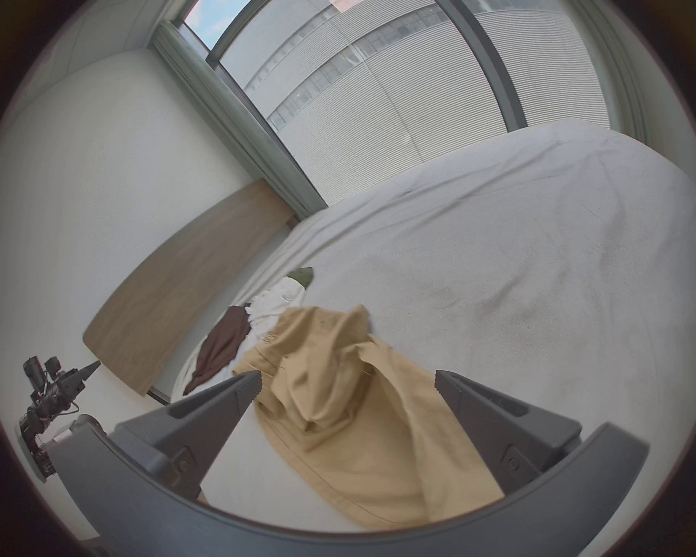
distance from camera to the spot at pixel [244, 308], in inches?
24.8
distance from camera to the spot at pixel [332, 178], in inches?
48.6
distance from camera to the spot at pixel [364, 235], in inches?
21.9
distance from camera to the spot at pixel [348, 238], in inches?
23.9
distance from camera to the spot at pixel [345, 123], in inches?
37.7
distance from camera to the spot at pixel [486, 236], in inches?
10.8
